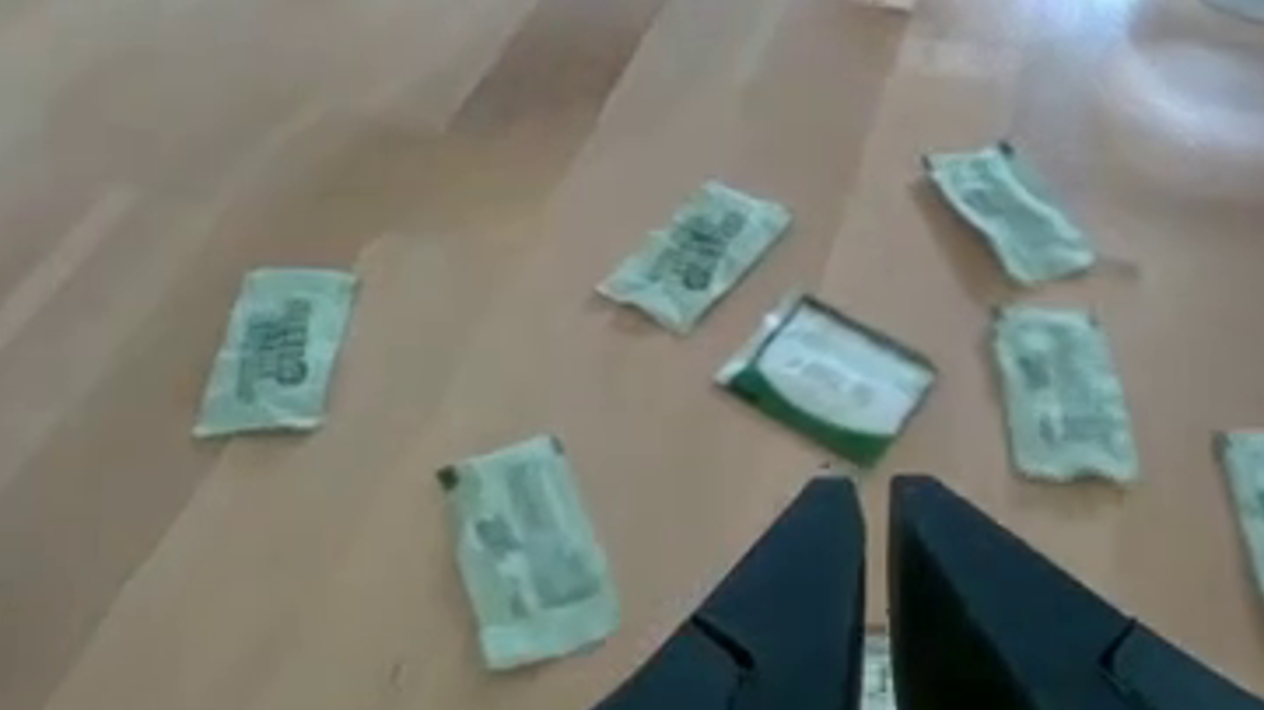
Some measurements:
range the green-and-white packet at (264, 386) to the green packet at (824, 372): 15.8 centimeters
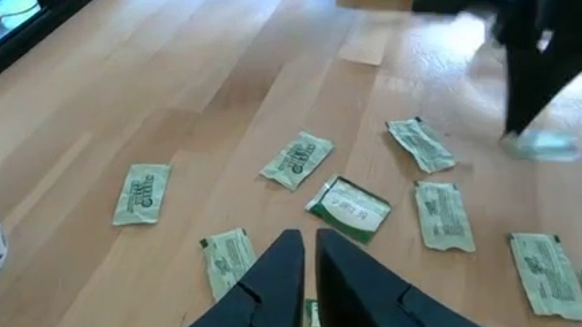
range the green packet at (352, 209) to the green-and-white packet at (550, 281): 13.2 centimeters
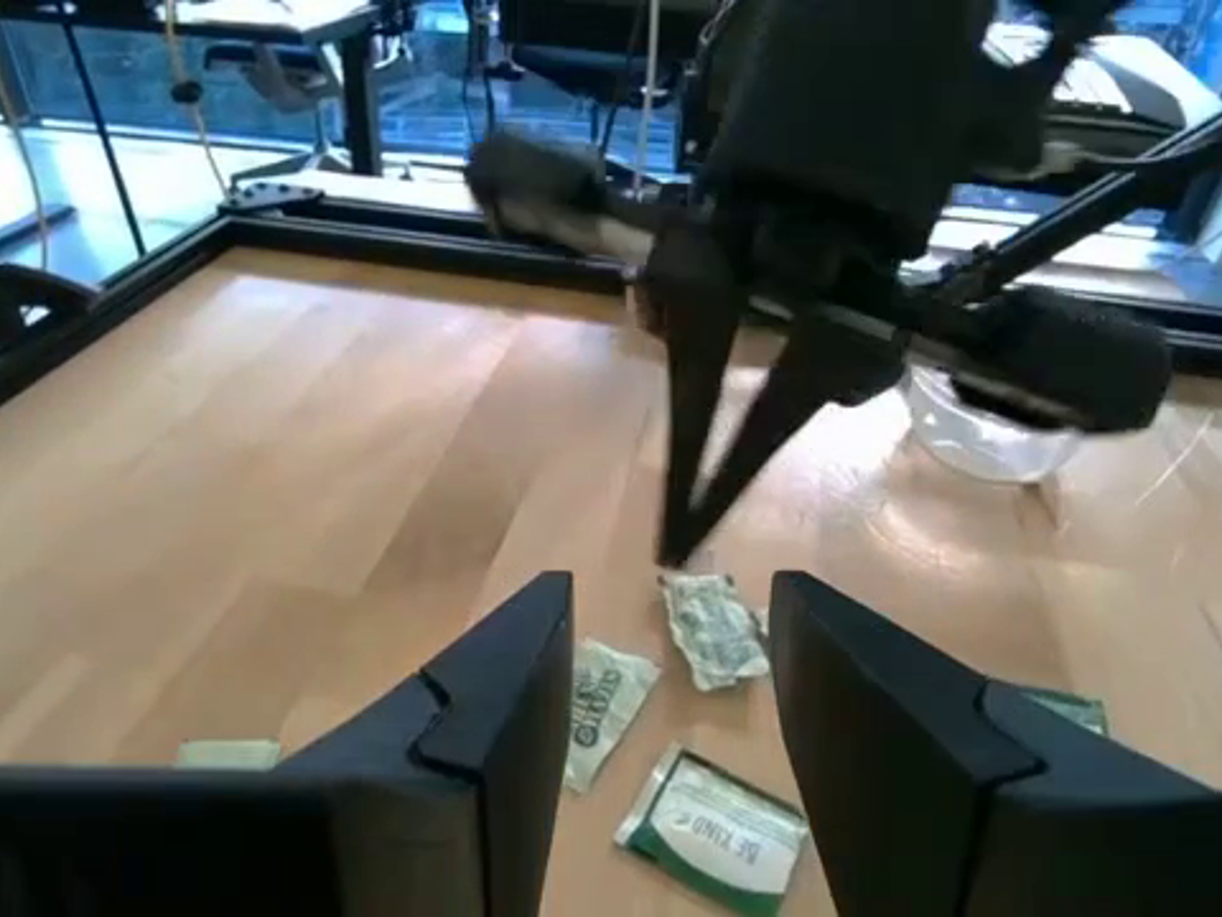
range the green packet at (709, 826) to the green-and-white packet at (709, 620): 8.8 centimeters
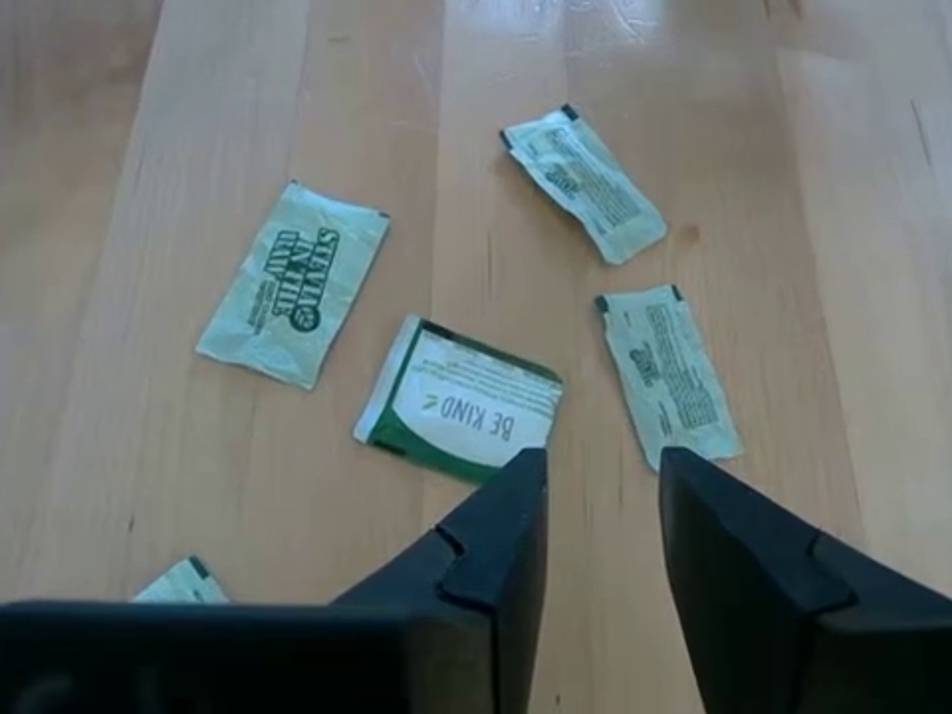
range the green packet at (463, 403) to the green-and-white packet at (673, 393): 6.7 centimeters
